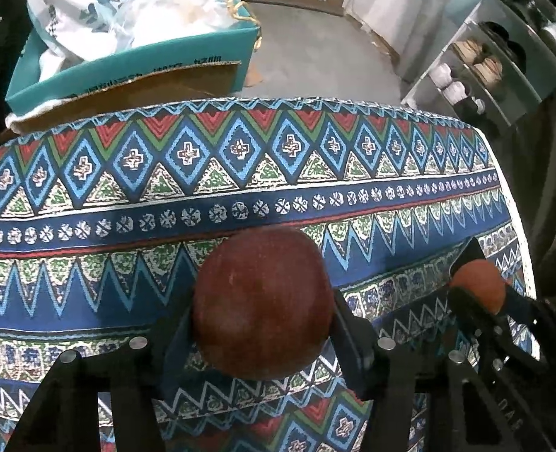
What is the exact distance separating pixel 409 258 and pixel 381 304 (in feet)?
0.166

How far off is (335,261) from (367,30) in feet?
5.422

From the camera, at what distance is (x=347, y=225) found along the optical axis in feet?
0.604

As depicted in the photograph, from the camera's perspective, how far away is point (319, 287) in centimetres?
9.4

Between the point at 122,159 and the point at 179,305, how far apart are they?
10.7cm

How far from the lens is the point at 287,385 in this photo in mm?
139

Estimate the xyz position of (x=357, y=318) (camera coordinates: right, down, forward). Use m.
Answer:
(0.031, 0.035, 0.089)

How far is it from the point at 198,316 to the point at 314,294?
0.046 meters

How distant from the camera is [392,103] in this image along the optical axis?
923 mm

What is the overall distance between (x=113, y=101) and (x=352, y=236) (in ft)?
1.075

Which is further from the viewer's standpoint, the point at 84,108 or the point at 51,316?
the point at 84,108

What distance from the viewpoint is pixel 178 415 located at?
4.38 inches

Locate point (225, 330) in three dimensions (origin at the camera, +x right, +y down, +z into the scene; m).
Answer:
(-0.019, 0.039, 0.087)

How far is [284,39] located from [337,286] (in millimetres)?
1110

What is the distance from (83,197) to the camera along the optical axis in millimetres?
127

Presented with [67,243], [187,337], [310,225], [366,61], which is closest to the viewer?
[187,337]

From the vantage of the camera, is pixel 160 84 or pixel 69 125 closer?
pixel 69 125

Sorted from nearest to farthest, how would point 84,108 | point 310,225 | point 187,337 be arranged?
point 187,337, point 310,225, point 84,108

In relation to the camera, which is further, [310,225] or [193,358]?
[310,225]

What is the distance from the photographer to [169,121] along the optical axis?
15.0 cm

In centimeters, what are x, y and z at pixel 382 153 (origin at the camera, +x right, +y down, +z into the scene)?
(9.3, -6.4, 20.6)

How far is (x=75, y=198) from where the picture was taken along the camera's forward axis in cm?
12.4

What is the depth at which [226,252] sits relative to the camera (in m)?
0.097
